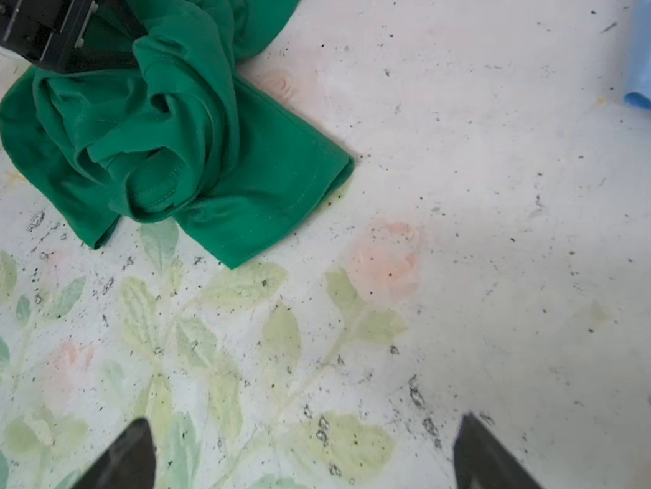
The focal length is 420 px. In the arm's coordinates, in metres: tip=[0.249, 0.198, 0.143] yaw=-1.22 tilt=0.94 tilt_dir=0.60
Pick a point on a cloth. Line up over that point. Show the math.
Cloth: at (162, 139)
Where the gripper would land: (385, 418)
Gap right in the picture ≈ -0.111 m
Gap up in the picture ≈ 0.141 m
Picture right, in the arm's axes = (cos(yaw), sin(yaw)) = (cos(-1.22), sin(-1.22)) = (0.344, -0.939)
Picture up, in the arm's axes = (-sin(yaw), cos(yaw)) = (0.939, 0.344)
Move = gap right × picture right + gap up × picture up = -0.111 × (0.344, -0.939) + 0.141 × (0.939, 0.344) = (0.094, 0.153) m
Goal = tip + move = (0.249, 0.198) + (0.094, 0.153) = (0.343, 0.351) m
Length of the move = √(0.094² + 0.153²) = 0.180 m
Lined up before the move (within 0.02 m)? 0.180 ≥ 0.02, so no
